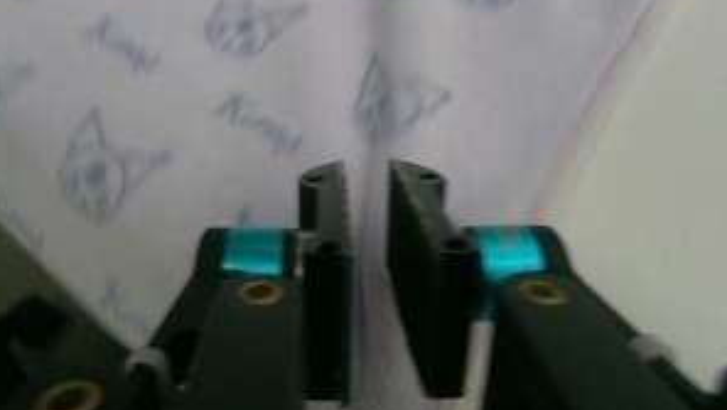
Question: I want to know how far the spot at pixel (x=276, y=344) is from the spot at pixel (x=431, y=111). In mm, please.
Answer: 84 millimeters.

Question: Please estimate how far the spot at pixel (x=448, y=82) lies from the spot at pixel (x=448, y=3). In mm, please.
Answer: 37 millimeters.

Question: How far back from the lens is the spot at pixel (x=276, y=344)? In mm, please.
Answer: 60 millimeters.

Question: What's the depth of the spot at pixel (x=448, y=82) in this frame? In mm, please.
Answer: 136 millimeters.

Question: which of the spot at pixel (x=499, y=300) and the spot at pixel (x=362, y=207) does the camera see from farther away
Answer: The spot at pixel (x=362, y=207).

